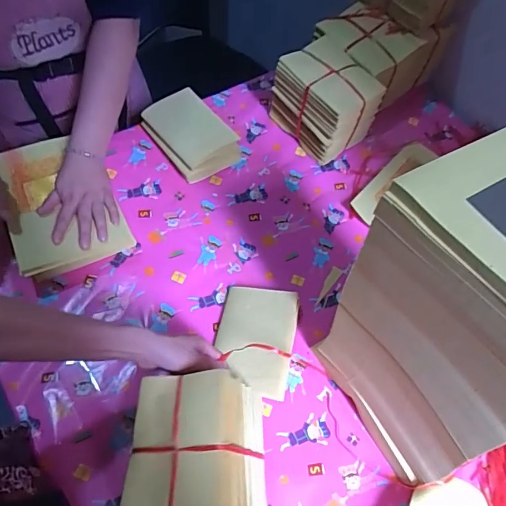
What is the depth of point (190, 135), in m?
0.769
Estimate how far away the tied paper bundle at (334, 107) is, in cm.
81.7
